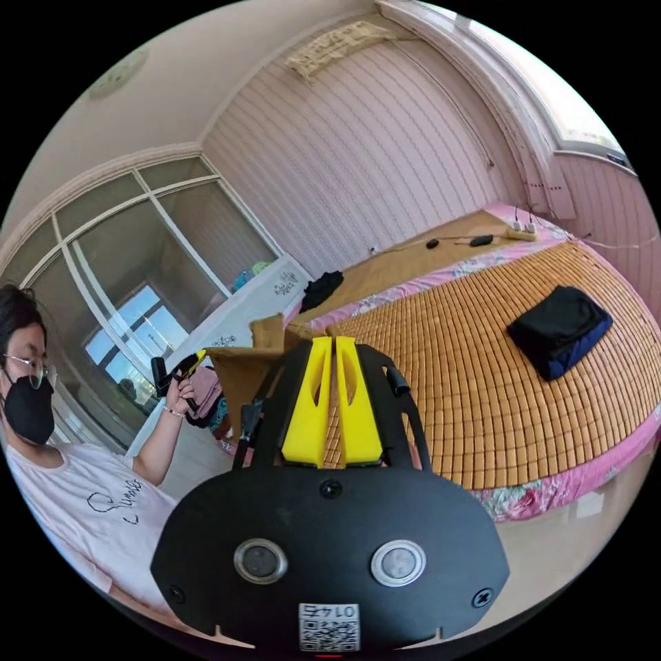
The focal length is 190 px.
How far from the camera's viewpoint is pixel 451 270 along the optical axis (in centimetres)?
94.0

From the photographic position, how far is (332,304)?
5.230 feet

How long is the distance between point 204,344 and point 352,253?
5.767ft

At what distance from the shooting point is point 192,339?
4.335 feet

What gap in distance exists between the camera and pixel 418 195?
143.2 cm

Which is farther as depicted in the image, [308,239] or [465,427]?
[308,239]

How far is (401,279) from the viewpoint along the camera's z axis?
1.217 metres

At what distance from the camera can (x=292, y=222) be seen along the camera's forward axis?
194.9 cm

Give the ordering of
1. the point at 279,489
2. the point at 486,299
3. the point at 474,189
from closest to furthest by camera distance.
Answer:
the point at 279,489
the point at 486,299
the point at 474,189

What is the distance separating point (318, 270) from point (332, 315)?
3.596ft

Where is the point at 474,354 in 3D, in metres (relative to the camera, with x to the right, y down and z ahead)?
(0.490, 0.060, 0.542)

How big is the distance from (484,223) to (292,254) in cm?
205.2

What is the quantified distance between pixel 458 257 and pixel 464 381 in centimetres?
89.2

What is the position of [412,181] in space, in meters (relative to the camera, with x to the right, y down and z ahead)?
(0.771, -1.444, 1.349)

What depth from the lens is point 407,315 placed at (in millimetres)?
908

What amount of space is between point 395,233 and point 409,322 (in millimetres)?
1384

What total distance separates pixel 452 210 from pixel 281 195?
70.35 inches

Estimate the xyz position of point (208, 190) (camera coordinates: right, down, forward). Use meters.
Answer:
(-1.460, -1.757, 1.634)

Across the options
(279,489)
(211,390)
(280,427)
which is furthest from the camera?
(211,390)

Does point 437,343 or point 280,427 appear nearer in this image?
point 280,427

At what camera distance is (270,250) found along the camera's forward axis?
7.234 feet

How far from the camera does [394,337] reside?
0.857 meters

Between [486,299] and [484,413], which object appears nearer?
[484,413]
